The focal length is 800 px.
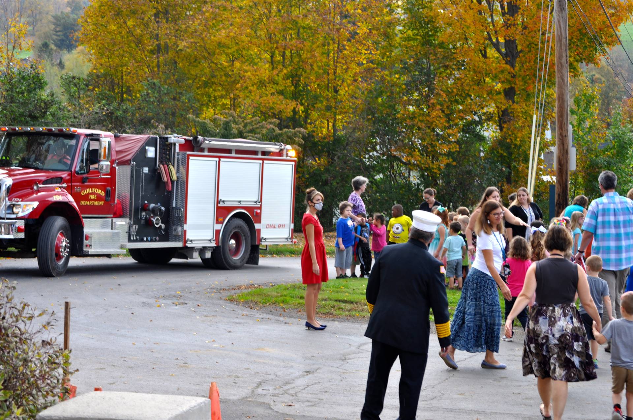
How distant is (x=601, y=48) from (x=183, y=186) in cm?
1776

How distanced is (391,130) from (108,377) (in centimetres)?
2518

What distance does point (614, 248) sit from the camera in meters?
9.43

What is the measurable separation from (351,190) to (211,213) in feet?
50.4

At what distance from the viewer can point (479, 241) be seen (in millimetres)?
8398

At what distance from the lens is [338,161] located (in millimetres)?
32812

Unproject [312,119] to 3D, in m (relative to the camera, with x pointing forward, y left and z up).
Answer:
(35.00, 0.20, 3.98)

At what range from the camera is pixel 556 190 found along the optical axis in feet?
52.5

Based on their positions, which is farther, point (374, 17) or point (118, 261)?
point (374, 17)

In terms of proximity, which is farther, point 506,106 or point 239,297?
point 506,106

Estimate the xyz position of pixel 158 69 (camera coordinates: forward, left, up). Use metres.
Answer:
(38.09, 7.54, 6.73)

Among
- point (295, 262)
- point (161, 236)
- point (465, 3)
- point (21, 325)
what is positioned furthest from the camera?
point (465, 3)

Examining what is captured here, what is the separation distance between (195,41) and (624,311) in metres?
31.1

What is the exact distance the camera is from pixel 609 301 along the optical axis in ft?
24.5

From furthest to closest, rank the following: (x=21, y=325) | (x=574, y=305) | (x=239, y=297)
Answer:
(x=239, y=297) → (x=21, y=325) → (x=574, y=305)

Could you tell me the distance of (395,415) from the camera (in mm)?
6656

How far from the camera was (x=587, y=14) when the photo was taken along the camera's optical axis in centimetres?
2761

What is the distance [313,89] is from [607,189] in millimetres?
25776

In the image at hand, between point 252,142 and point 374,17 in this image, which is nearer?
point 252,142

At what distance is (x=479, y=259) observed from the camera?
8.51 m

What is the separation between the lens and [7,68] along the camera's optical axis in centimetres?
2555

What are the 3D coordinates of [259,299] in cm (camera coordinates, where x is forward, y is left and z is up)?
(1340, 95, -151)

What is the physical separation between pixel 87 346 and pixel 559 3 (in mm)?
11840
